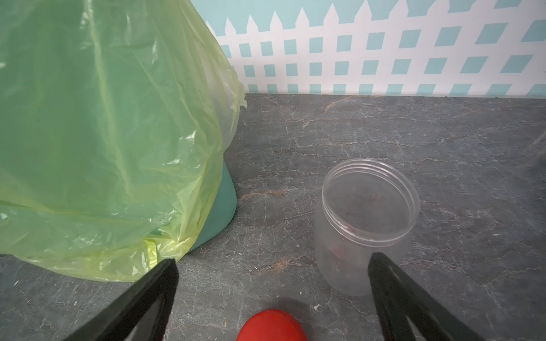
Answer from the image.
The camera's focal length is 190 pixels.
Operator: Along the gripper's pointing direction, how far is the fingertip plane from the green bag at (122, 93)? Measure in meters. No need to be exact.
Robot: 0.04 m.
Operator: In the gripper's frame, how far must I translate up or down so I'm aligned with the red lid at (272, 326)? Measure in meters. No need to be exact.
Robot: Down: 0.11 m.
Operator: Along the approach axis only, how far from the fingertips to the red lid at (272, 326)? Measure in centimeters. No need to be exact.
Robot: 3 cm.
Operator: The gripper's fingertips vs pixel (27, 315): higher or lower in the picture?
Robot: Higher.
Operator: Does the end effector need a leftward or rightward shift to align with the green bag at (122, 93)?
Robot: Left.
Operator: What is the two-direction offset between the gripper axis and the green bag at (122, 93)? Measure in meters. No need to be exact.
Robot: Left: 0.08 m, up: 0.07 m.
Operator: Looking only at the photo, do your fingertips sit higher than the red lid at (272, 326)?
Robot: Yes.
